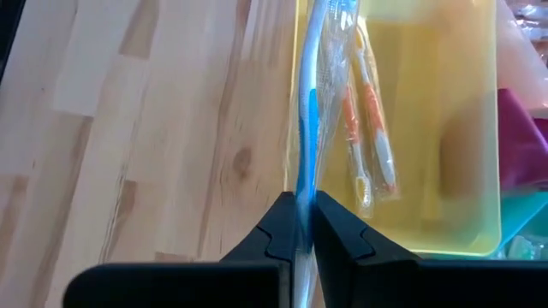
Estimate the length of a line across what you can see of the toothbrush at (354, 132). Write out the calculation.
Real size ~ 13.7 cm
Edges: (348, 86), (367, 217)
Size in pixels = sqrt((367 - 348)**2 + (217 - 86)**2) = 132 px
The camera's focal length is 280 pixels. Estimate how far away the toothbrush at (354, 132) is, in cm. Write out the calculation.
Depth = focal length * real size / size in pixels = 280 * 13.7 / 132 = 29.1 cm
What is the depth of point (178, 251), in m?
0.270
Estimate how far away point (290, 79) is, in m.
0.300
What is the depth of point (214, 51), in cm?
29.7
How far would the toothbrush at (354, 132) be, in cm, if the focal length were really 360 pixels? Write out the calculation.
Depth = focal length * real size / size in pixels = 360 * 13.7 / 132 = 37.4 cm
